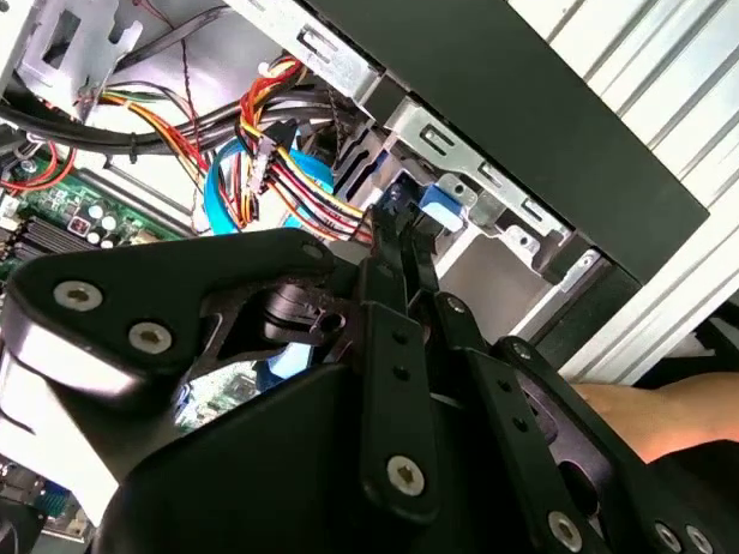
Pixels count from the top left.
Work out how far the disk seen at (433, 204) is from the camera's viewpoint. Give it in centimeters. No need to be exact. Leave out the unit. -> 17
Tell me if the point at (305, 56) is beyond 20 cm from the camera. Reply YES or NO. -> NO
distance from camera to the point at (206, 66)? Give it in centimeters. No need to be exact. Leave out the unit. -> 28
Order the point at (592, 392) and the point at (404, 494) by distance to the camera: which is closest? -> point at (404, 494)
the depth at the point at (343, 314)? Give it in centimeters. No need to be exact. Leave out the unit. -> 11
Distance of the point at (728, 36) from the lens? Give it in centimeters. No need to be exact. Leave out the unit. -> 32
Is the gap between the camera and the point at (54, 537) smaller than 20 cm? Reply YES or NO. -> NO
